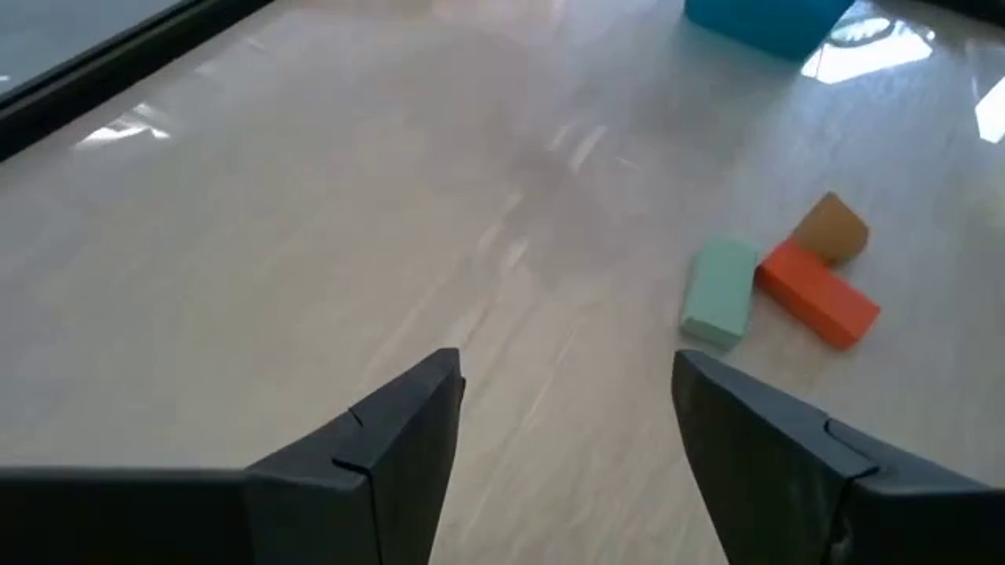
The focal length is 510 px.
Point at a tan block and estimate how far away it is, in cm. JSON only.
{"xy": [829, 231], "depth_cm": 27.6}
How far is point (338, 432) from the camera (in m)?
0.07
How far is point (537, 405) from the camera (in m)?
0.24
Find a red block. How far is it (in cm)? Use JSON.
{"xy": [817, 295], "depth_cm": 26.5}
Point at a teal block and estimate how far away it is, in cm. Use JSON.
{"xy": [721, 291], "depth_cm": 26.1}
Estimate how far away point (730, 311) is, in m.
0.26
